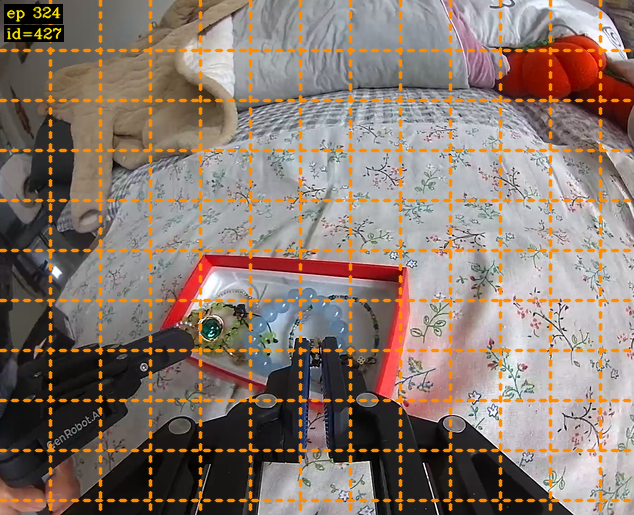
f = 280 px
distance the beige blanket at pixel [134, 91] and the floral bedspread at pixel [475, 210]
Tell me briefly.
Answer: Roughly 40.9 in in a straight line.
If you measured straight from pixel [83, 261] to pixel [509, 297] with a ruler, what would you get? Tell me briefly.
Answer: Roughly 29.2 in in a straight line.
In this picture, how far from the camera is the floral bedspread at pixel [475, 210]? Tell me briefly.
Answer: Somewhere near 11.0 in.
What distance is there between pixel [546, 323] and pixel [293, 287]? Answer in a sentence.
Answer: It comes to 8.1 in.
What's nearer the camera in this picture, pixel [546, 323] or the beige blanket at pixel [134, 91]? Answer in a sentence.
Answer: The closer one is pixel [546, 323].
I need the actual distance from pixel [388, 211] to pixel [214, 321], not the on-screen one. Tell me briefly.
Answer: About 8.5 in.
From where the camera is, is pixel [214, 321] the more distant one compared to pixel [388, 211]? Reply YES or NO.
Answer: NO
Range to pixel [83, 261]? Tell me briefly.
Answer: 18.6 in.
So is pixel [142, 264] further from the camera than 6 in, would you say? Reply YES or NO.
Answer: YES
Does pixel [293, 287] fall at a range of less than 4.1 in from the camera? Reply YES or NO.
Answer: NO
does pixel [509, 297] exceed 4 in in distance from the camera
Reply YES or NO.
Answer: YES
